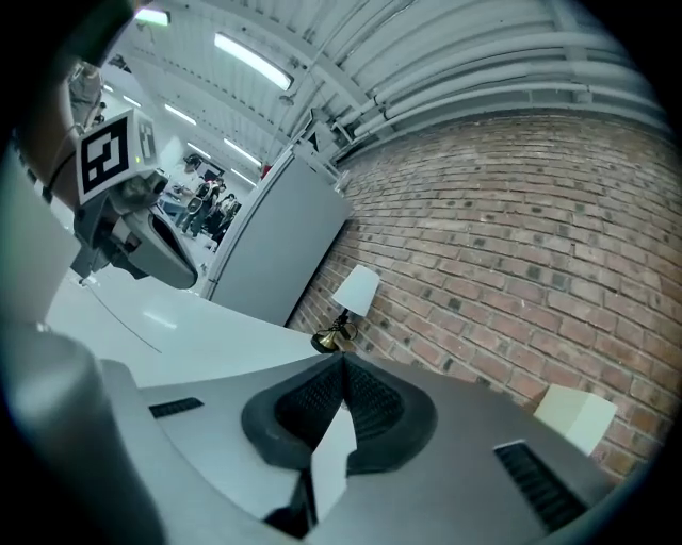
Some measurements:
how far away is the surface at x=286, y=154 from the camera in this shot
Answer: ~73.5 centimetres.
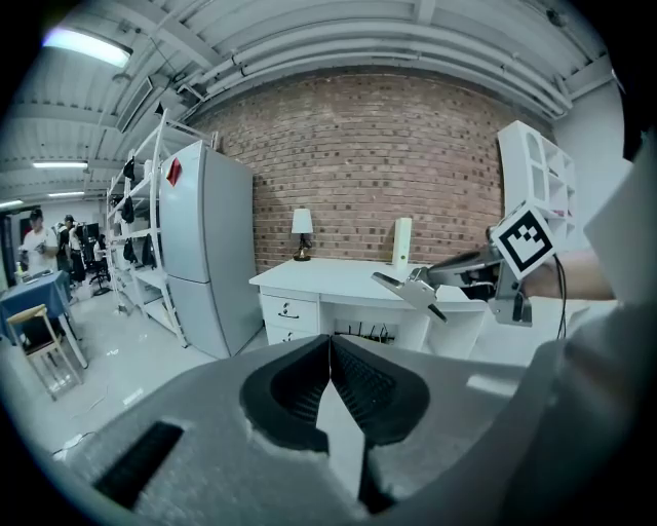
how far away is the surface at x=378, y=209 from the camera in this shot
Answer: ~108.8 centimetres.
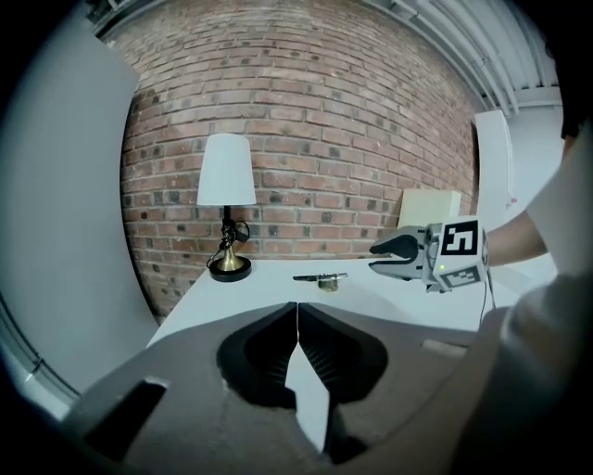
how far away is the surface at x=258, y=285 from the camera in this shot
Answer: ~36.2 centimetres.
